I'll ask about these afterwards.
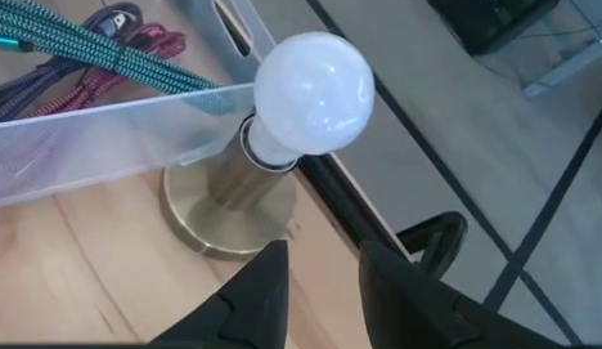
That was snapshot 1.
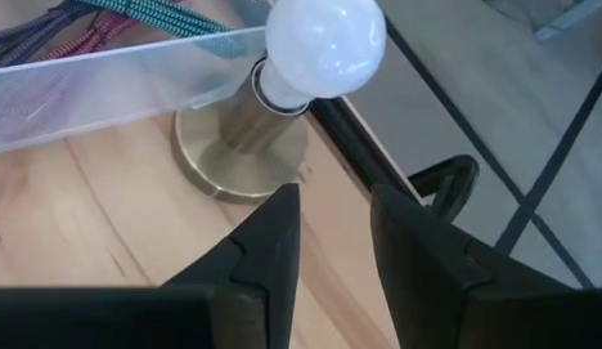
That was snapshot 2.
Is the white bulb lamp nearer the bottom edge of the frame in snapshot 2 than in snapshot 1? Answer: no
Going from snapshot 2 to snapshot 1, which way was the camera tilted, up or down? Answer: up
